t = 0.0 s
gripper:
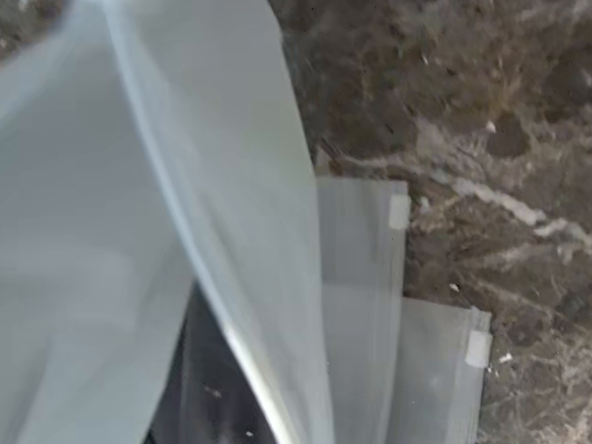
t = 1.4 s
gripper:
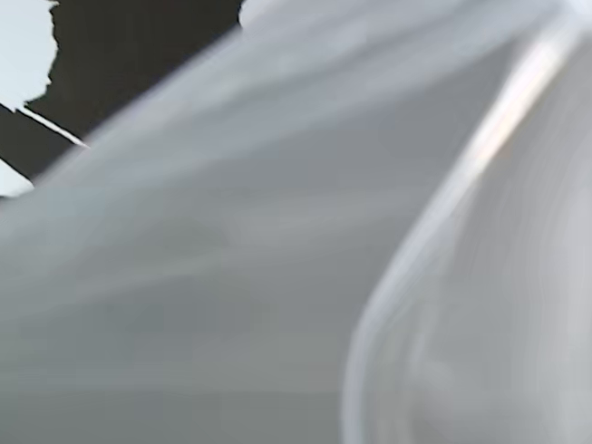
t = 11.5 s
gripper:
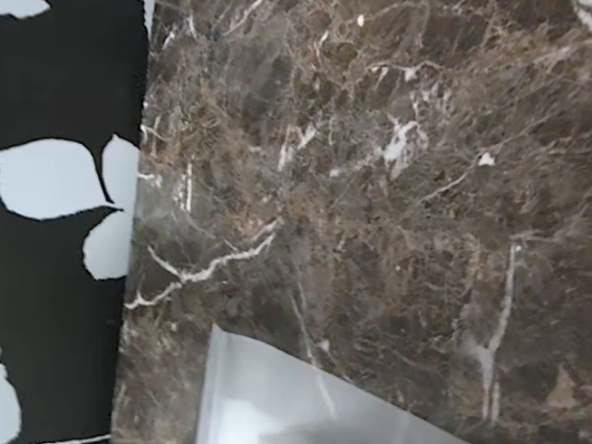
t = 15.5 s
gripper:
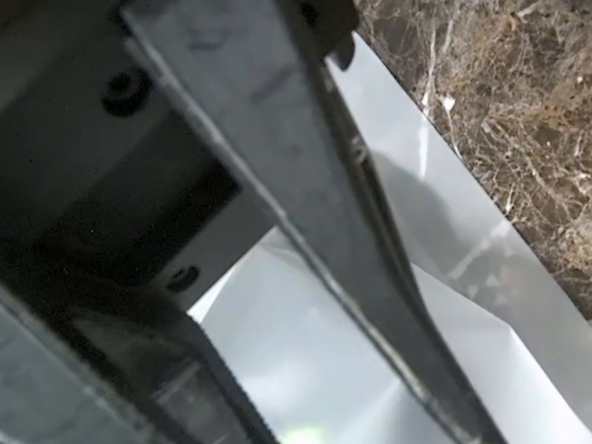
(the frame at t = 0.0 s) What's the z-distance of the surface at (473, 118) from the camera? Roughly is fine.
9 inches

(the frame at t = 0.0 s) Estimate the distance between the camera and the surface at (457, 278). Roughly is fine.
9 inches

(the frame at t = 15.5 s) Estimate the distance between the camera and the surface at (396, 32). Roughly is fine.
14 inches

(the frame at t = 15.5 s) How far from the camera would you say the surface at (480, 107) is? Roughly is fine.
12 inches

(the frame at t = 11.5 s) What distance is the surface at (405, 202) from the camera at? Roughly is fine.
12 inches

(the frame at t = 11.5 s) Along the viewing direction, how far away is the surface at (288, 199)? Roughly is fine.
16 inches

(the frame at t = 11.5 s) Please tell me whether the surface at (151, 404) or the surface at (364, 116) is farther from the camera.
the surface at (151, 404)

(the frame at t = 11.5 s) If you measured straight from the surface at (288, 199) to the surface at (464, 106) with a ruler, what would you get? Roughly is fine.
6 inches

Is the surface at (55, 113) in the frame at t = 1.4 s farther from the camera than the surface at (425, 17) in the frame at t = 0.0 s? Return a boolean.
true

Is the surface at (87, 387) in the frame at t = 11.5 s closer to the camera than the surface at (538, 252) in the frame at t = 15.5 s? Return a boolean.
false

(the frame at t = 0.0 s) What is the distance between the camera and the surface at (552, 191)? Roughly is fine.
8 inches

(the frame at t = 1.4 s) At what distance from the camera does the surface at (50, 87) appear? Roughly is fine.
20 inches

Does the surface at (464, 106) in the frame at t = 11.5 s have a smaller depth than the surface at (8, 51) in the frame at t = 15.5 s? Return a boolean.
false

